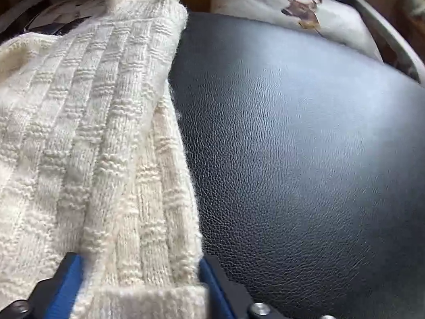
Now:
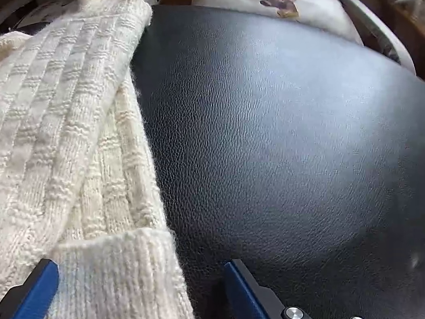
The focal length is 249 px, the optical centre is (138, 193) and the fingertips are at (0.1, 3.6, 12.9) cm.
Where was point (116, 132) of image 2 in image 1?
[156, 162]
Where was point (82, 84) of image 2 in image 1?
[118, 104]
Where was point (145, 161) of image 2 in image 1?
[189, 201]
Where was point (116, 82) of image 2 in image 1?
[154, 100]
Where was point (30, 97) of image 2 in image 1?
[55, 112]
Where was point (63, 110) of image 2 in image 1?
[96, 137]
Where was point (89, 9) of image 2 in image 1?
[118, 11]
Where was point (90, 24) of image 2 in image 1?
[121, 28]
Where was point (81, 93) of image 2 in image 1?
[117, 116]
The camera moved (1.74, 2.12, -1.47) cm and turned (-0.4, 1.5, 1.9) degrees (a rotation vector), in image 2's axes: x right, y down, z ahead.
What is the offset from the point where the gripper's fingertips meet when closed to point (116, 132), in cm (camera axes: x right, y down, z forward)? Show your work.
In image 1: (156, 162)
Lens distortion: small
With the camera's turn undone = (156, 162) rotated by (0.4, -1.5, -1.9) degrees = (148, 160)
Parallax in x = 148 − 116 = 32 px
Pixels from centre = 148 − 138 = 10 px
Depth = (focal length × move right − pixels from centre × move ahead) ÷ parallax = (249 × 1.74 − 10 × (-1.47)) ÷ 32 = (433.26 − (-14.7)) ÷ 32 = 447.96 ÷ 32 = 14.0 cm
Right of the camera = (x − centre x) × depth ÷ focal length = (116 − 138) × 14.0 ÷ 249 = -1.2 cm
Down from the camera = (y − centre y) × depth ÷ focal length = (132 − 193) × 14.0 ÷ 249 = -3.4 cm
From the fingertips = (right, down, depth) − fingertips = (-1.2, -3.4, 14.0) − (0.1, 3.6, 12.9) = (-1.3, -7.0, 1.1) cm
Would closing now pinch that exact spot? no
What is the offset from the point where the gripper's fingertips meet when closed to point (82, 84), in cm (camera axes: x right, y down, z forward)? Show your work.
In image 1: (118, 104)
Lens distortion: too large to triangulate
Depth ≈ 14.5 cm
Right of the camera ≈ -3.5 cm
Down from the camera ≈ -6.9 cm
From the fingertips = (right, down, depth) − fingertips = (-3.5, -6.9, 14.5) − (0.1, 3.6, 12.9) = (-3.6, -10.5, 1.6) cm
Would closing now pinch that exact spot? no
